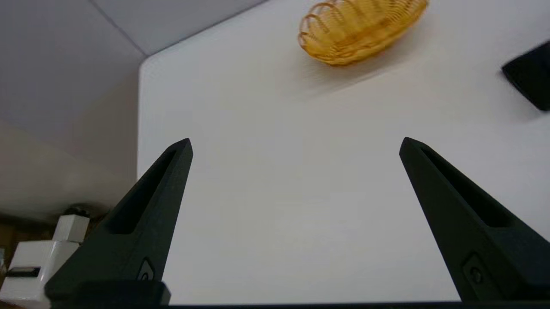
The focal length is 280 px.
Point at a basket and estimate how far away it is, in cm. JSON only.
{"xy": [361, 31], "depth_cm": 40.9}
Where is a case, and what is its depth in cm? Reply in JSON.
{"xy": [531, 77], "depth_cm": 30.6}
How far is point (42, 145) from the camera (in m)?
0.76
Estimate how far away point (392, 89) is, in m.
0.37
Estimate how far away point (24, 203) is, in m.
1.05
